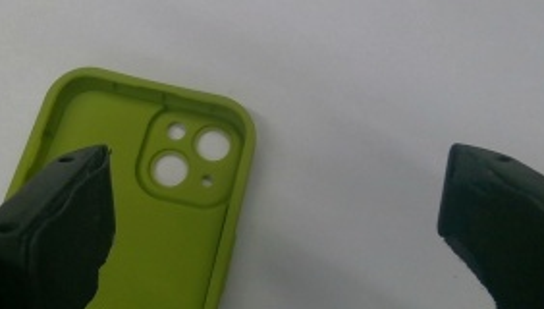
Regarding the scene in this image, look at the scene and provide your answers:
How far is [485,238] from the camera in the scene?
0.087 metres

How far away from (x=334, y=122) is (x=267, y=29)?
0.050m

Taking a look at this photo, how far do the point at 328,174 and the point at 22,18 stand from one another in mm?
142

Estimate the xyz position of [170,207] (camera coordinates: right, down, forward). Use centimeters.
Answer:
(-3.7, 1.9, 15.0)

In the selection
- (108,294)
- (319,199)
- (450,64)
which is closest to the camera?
(108,294)

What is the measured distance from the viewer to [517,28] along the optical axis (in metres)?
0.193

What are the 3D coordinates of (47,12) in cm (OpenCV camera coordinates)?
(-9.5, -6.0, 16.8)

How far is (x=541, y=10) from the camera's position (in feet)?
0.648

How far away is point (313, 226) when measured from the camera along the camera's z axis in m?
0.156

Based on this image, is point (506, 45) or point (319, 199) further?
point (506, 45)

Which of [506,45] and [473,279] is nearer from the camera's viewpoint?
[473,279]

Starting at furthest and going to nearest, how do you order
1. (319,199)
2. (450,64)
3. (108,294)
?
1. (450,64)
2. (319,199)
3. (108,294)

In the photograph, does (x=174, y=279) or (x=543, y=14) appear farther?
(x=543, y=14)

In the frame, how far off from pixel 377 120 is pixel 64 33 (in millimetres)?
133

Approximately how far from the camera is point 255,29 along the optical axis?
178 millimetres

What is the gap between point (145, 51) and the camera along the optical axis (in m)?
0.168

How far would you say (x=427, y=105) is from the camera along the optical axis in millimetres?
176

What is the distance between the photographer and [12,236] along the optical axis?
0.193ft

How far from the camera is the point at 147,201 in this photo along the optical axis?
5.90 inches

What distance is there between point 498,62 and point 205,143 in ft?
0.429

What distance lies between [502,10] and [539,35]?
0.062 feet

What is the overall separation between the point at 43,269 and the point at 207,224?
0.088 metres

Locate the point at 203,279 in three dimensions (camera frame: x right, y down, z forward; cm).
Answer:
(-2.4, 4.3, 14.5)
